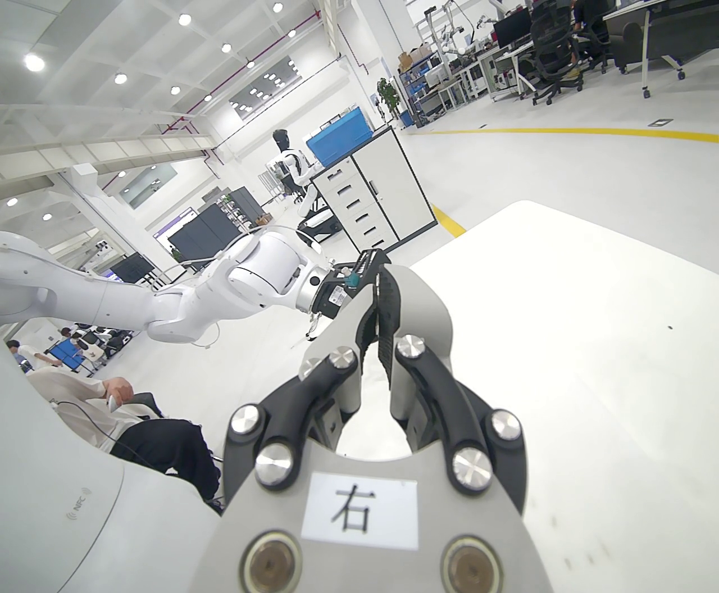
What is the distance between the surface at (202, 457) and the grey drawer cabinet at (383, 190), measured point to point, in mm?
approximately 2148 millimeters
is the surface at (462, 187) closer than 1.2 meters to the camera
no
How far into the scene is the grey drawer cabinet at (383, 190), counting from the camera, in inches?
approximately 90.3 inches
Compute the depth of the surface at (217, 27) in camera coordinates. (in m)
approximately 4.082 meters
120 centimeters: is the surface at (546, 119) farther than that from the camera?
yes
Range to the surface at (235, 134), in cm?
approximately 595.2 centimeters
